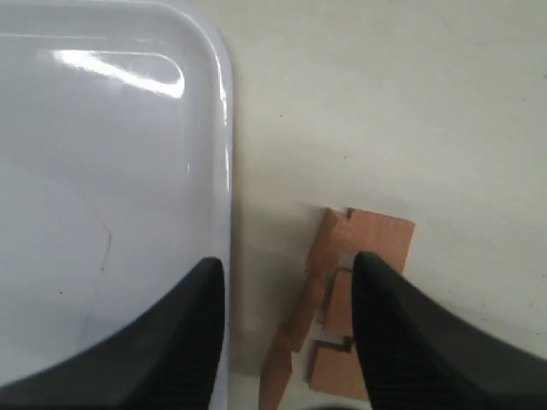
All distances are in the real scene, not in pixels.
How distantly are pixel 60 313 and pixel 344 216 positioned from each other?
0.389 ft

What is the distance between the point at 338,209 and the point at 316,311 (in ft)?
0.136

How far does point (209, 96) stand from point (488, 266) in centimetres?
12.9

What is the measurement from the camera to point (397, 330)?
0.081m

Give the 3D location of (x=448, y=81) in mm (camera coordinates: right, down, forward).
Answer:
(68, -41, 164)

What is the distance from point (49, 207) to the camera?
165 millimetres

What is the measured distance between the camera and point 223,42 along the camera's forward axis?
158 millimetres

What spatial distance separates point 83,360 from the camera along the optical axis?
67mm

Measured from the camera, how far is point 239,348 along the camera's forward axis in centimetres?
17.1

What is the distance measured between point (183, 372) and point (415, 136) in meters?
0.127

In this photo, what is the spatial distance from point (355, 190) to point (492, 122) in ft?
0.194

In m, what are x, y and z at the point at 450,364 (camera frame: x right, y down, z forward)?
(0.026, 0.026, 0.063)

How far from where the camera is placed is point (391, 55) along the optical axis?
16.3 cm

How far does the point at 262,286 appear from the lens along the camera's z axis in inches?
6.65

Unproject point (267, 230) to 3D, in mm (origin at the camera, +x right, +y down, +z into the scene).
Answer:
(-2, 17, 167)

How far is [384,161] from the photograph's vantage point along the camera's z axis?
0.544ft

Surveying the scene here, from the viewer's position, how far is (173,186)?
0.165 metres

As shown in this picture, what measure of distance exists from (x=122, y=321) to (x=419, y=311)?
0.415 ft
